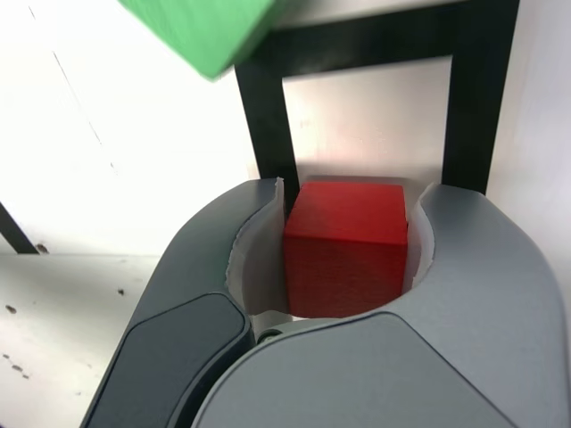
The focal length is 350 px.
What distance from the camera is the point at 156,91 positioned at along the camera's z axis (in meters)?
0.149

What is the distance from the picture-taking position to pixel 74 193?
0.639 feet

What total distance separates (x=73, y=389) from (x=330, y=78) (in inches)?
16.01

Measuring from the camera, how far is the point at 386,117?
0.446 ft

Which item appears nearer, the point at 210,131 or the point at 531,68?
the point at 531,68

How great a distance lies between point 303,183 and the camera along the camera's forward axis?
147 millimetres

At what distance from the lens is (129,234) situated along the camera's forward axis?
8.05 inches

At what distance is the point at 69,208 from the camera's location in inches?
7.97

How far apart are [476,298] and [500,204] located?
0.102 meters

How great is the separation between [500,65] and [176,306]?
128mm

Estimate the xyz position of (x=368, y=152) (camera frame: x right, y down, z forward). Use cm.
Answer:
(3.6, -2.6, 14.6)

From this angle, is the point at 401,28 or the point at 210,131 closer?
the point at 401,28

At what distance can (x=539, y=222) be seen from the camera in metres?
0.149

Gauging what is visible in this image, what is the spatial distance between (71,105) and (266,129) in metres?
0.094

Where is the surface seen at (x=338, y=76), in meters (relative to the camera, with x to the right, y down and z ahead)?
(0.021, -0.052, 0.131)

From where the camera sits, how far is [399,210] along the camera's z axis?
12.4cm

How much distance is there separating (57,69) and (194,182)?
0.077 meters

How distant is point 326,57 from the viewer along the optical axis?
0.419 ft

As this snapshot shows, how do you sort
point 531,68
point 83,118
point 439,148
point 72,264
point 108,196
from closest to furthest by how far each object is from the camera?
point 531,68
point 439,148
point 83,118
point 108,196
point 72,264

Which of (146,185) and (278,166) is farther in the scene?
(146,185)

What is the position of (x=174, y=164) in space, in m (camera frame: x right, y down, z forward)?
(-0.053, -0.024, 0.169)

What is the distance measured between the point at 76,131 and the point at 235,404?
0.543 ft

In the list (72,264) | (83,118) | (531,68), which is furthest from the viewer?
(72,264)
